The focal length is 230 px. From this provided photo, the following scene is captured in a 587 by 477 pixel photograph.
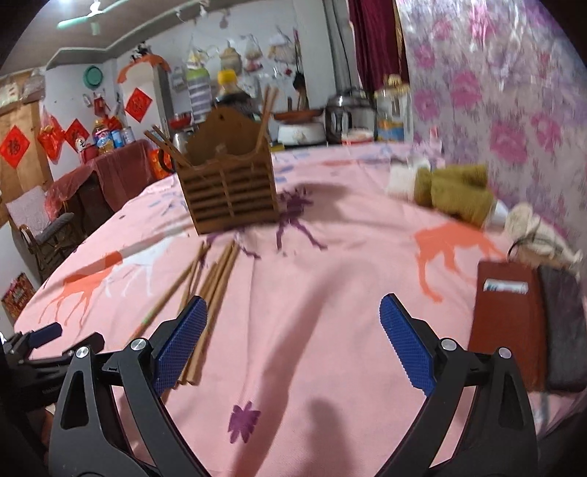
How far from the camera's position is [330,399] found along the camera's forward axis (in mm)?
125

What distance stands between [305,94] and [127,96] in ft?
6.89

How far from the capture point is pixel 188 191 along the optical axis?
318 mm

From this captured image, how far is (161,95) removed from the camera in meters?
1.88

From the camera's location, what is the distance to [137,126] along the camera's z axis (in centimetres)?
193.3

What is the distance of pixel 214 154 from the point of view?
34.2cm

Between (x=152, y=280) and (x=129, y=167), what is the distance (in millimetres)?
1927

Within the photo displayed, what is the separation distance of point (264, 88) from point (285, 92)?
247 mm

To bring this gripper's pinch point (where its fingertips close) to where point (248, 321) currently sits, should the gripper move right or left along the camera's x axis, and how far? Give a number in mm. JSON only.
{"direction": "left", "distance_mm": 43}

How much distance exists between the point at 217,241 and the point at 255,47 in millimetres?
2577

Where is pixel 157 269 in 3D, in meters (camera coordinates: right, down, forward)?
(-0.199, 0.051, 0.284)

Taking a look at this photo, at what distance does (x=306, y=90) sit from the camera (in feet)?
6.52

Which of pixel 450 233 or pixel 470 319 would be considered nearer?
pixel 470 319

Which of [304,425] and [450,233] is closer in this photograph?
[304,425]

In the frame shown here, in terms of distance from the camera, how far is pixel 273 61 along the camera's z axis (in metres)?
1.93

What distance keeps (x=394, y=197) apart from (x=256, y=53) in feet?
8.29

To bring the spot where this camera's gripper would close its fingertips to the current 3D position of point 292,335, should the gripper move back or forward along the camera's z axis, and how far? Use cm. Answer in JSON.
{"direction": "forward", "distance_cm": 4.6}

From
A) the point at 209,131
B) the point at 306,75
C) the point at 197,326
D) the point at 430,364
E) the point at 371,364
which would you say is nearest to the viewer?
the point at 430,364

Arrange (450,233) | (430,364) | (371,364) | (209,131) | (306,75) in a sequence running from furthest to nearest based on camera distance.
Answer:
1. (306,75)
2. (209,131)
3. (450,233)
4. (371,364)
5. (430,364)

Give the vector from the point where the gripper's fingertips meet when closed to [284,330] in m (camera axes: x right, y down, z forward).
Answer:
(-0.009, 0.045, 0.051)

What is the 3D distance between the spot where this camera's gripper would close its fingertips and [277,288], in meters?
0.10

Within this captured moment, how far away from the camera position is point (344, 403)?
121 mm

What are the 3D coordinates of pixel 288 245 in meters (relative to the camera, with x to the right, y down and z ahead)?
(-0.006, 0.014, 0.293)

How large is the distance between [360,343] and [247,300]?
0.389 feet

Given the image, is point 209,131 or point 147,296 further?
point 209,131

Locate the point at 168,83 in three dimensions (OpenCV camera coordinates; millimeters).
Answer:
(-1503, -1818, 1954)

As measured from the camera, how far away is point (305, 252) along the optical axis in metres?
0.28
